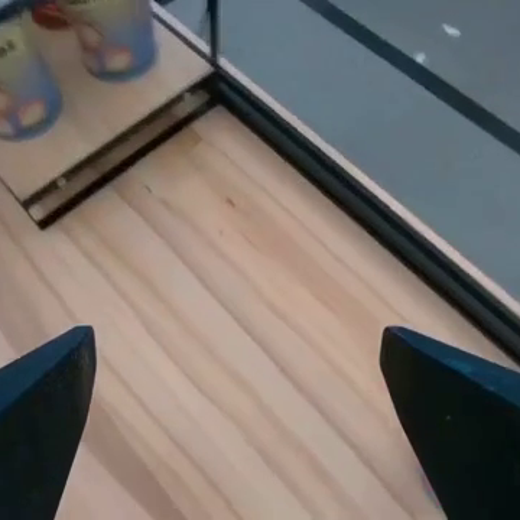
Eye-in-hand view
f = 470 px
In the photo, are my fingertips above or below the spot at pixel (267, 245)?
Below.
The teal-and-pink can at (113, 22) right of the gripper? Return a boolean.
False
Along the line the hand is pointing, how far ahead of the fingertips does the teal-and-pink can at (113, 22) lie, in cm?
Approximately 29.4 cm.
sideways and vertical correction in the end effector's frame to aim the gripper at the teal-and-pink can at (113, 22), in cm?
Left 7.6 cm, then up 10.1 cm.
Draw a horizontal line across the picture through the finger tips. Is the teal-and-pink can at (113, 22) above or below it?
Above.
